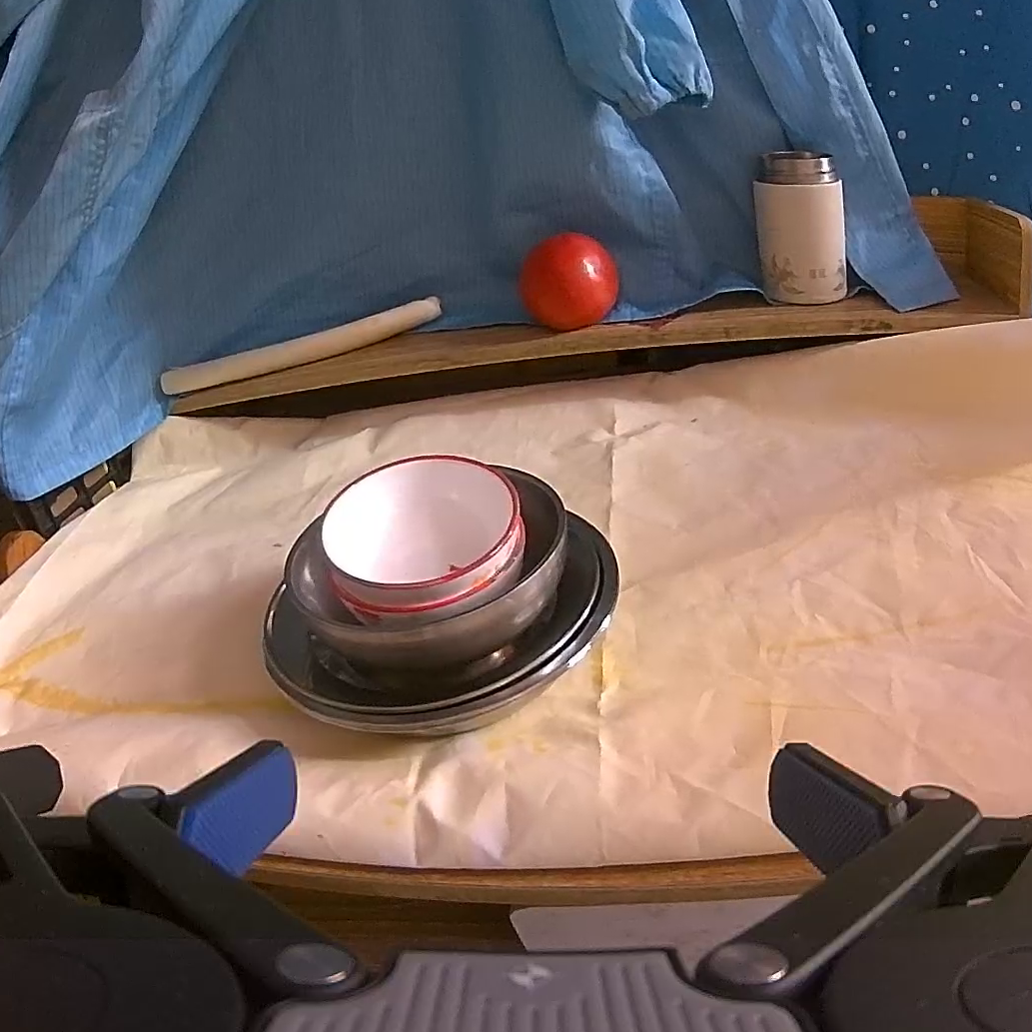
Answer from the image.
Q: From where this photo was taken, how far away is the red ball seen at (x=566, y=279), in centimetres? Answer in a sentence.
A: Relative to the camera, the red ball seen at (x=566, y=279) sits at a depth of 48.9 cm.
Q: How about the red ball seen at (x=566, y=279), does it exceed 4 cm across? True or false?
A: True
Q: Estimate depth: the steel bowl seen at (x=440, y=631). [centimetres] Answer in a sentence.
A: The steel bowl seen at (x=440, y=631) lies at roughly 28.6 cm from the camera.
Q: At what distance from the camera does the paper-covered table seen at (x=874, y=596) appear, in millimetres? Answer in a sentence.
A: From the viewpoint of this photo, the paper-covered table seen at (x=874, y=596) is 332 mm away.
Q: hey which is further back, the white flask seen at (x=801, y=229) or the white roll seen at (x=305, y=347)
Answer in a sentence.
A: Between the white flask seen at (x=801, y=229) and the white roll seen at (x=305, y=347), the one lying at greater depth is the white roll.
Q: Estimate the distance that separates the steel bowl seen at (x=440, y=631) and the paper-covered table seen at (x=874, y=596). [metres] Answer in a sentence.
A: The distance from the steel bowl seen at (x=440, y=631) to the paper-covered table seen at (x=874, y=596) is 0.205 m.
